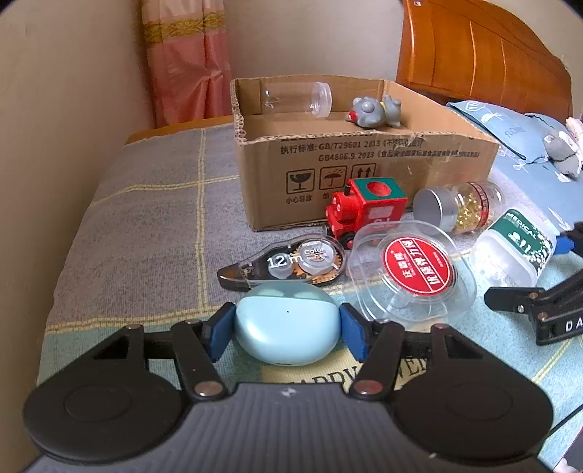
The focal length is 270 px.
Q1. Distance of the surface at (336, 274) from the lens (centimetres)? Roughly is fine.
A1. The surface at (336, 274) lies at roughly 17 centimetres from the camera.

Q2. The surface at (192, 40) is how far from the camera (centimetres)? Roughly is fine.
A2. In camera coordinates, the surface at (192, 40) has a depth of 49 centimetres.

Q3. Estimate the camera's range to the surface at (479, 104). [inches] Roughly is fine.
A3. The surface at (479, 104) sits 30 inches from the camera.

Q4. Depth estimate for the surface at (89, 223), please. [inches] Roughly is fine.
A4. The surface at (89, 223) is at a depth of 8 inches.

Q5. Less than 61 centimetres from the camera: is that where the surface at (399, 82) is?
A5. no

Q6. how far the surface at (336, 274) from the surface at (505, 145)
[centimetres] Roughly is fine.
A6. From the surface at (336, 274) to the surface at (505, 145) it is 94 centimetres.

